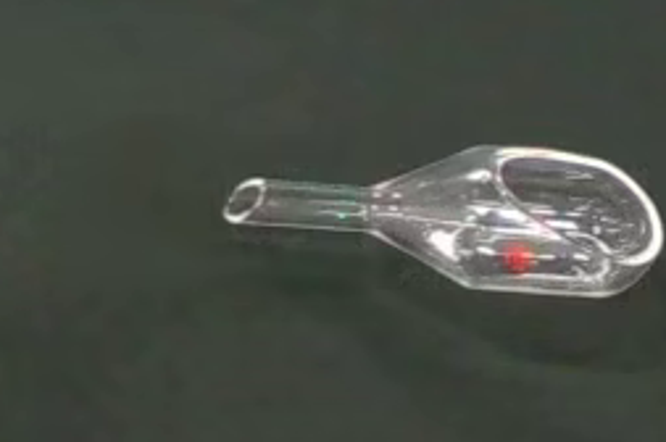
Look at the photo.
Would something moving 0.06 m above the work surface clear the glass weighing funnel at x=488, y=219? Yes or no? yes
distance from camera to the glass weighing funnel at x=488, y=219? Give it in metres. 0.39 m
